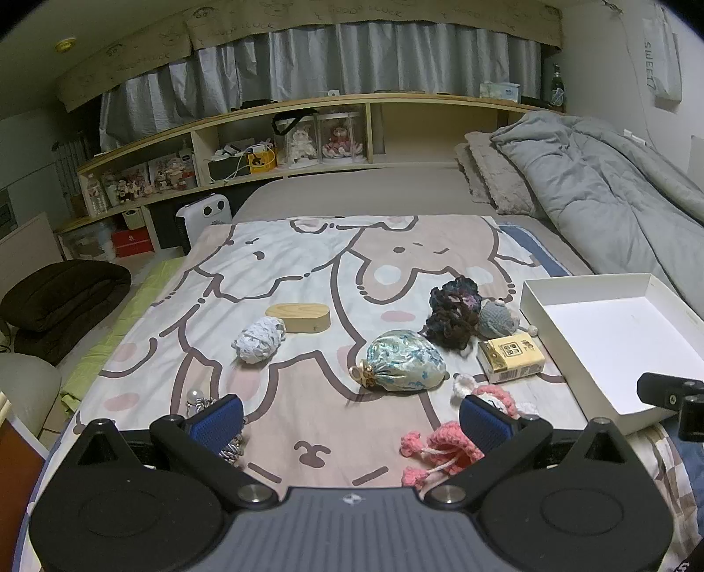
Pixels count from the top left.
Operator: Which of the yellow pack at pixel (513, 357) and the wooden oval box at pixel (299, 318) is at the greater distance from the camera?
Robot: the wooden oval box
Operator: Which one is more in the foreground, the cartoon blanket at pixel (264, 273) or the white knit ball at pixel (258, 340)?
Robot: the white knit ball
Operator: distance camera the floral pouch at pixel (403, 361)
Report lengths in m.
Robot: 0.34 meters
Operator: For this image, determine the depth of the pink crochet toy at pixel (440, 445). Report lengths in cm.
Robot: 26 centimeters
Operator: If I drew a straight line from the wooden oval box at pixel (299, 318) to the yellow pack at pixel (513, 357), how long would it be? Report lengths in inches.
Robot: 11 inches
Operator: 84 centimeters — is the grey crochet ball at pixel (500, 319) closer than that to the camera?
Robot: yep
